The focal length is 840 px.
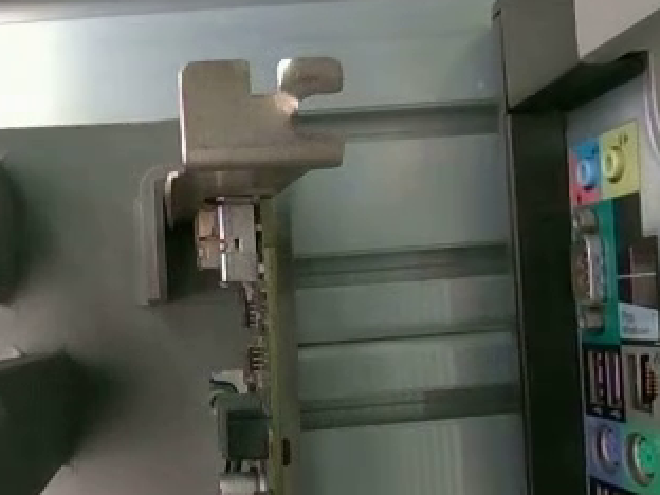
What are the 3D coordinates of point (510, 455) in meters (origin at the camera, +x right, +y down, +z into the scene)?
(0.051, 0.059, 0.241)

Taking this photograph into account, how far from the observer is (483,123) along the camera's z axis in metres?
0.247

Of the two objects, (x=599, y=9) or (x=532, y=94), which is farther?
(x=532, y=94)

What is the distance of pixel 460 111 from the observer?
24.6 centimetres

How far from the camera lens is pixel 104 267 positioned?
222 millimetres

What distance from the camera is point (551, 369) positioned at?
227 mm

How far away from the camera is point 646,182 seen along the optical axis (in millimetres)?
200

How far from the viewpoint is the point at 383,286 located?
0.786ft

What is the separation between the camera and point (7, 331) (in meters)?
0.216

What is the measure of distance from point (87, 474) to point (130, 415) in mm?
20

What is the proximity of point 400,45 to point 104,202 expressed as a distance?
0.093m

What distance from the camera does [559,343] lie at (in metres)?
0.227

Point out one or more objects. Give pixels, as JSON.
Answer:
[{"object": "gpu", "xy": [267, 379]}]

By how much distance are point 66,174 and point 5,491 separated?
5.75 inches

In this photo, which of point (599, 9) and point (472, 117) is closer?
point (599, 9)

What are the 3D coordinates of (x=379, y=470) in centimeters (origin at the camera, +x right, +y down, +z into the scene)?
(1.4, 6.3, 23.5)

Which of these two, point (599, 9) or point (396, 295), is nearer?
point (599, 9)

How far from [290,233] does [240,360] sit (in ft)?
0.126
